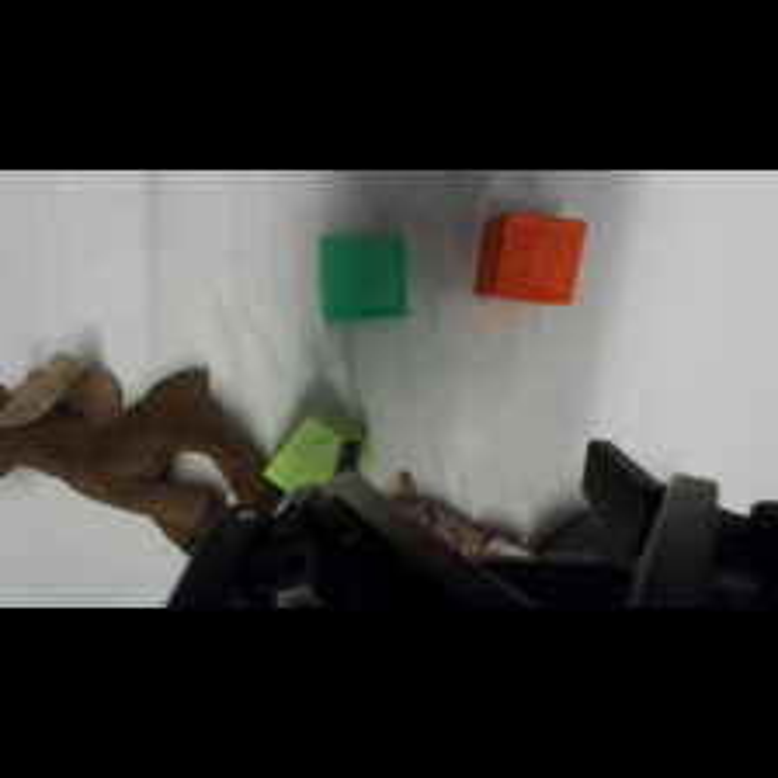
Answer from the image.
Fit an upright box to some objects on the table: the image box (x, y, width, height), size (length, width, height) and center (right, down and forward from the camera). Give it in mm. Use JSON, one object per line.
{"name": "red block", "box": [476, 212, 111, 94], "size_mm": [58, 56, 55], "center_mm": [96, -90, 304]}

